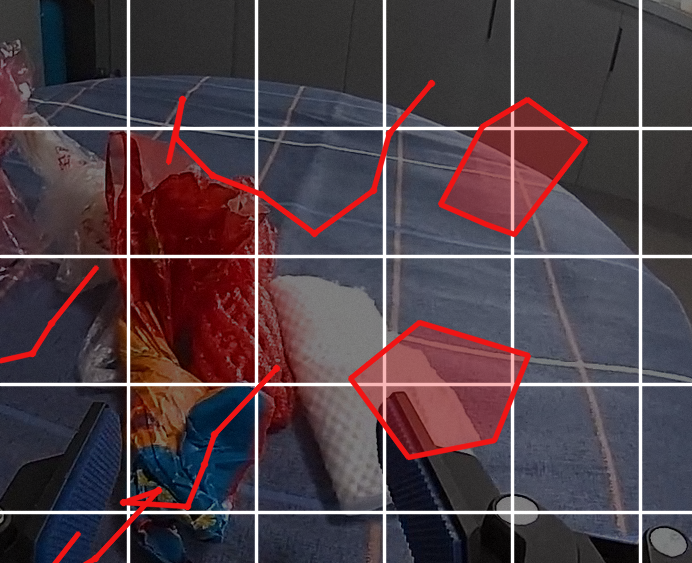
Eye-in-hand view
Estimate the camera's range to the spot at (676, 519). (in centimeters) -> 17.0
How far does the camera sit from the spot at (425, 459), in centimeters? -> 9.5
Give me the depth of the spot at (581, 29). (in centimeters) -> 150.8
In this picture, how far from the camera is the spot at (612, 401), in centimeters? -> 22.1
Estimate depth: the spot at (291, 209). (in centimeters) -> 32.1
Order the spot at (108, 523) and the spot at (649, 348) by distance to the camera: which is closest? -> spot at (108, 523)
